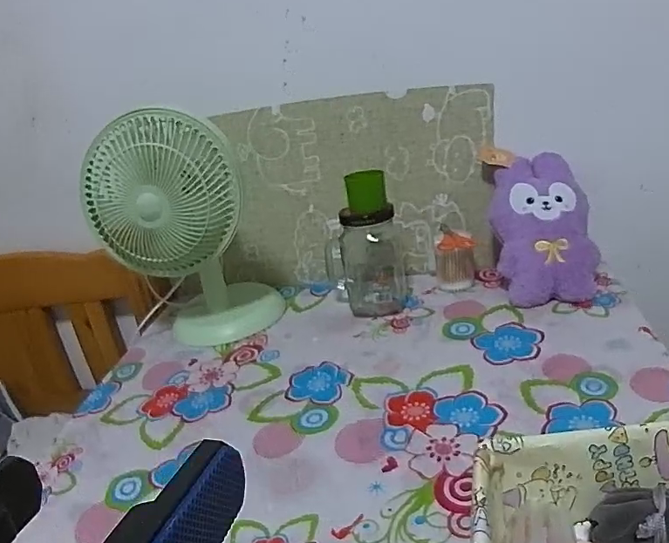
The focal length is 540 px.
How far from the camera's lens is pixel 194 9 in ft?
2.43

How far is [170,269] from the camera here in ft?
2.19

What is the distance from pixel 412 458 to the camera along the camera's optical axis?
0.45 metres

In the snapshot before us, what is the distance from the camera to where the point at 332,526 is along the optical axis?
388mm

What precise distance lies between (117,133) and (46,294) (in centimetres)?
49.1

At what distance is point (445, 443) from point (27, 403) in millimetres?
1008

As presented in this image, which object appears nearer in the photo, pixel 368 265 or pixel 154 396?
pixel 154 396

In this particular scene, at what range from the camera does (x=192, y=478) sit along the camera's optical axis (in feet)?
0.32

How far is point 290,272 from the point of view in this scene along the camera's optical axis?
0.87 metres

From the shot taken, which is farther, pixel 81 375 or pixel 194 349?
pixel 81 375

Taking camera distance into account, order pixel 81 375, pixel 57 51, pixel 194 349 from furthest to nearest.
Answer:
pixel 81 375 → pixel 57 51 → pixel 194 349

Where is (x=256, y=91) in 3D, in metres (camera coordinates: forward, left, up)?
(0.776, 0.126, 0.267)

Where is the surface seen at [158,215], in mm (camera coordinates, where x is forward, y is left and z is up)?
(615, 212, 66)

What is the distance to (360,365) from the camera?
609 mm

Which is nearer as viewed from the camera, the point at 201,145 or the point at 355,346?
the point at 201,145

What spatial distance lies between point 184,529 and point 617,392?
19.16 inches

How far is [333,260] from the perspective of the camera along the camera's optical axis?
2.802 feet

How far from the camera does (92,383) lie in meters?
1.02

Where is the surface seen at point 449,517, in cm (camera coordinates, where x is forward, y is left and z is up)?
(37.3, -8.1, -18.8)

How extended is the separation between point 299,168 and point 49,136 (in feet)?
1.57

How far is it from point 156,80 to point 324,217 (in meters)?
0.36

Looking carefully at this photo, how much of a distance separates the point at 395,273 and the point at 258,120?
0.32m

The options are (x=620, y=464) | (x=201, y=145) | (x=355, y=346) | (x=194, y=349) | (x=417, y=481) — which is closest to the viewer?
(x=620, y=464)
